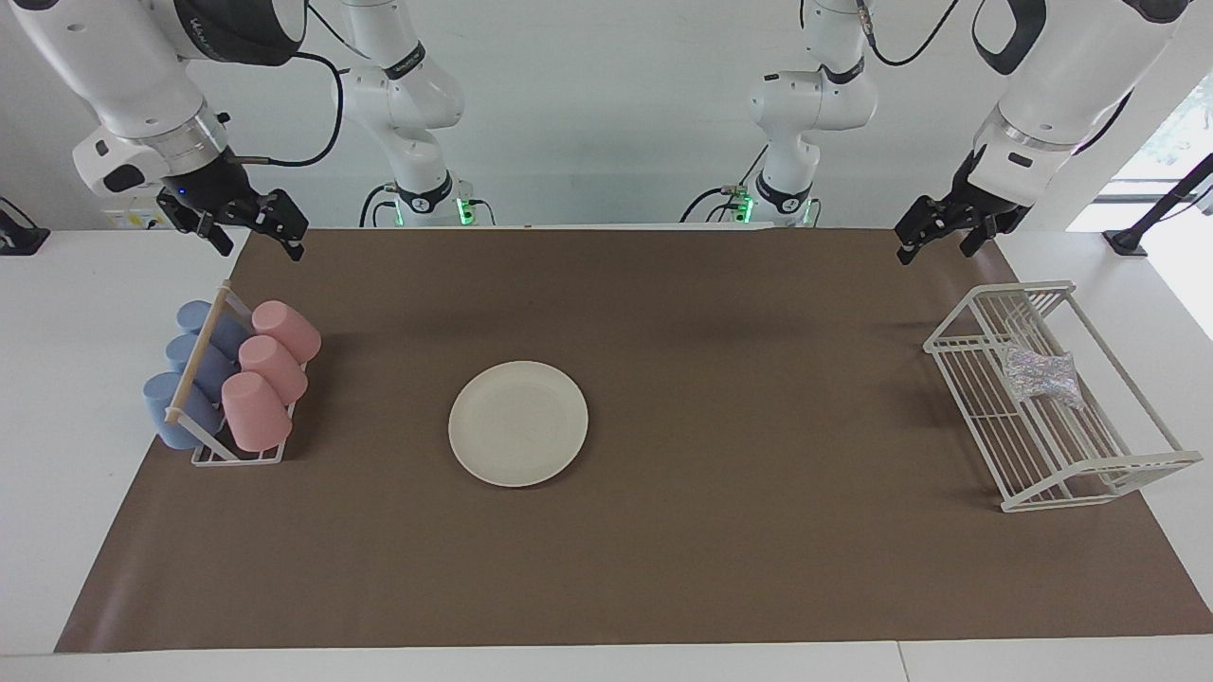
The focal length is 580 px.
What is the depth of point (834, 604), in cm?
81.5
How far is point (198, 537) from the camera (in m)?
0.855
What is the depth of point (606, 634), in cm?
78.7
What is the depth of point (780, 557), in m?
0.857
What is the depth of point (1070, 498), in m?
0.905
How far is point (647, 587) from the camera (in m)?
0.828
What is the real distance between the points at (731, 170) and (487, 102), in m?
0.792
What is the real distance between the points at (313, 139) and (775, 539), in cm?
170.3
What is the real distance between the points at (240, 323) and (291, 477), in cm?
26.8
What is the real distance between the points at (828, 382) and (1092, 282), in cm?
66.1
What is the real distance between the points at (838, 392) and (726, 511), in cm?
30.3
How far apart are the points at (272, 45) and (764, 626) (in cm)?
88.8
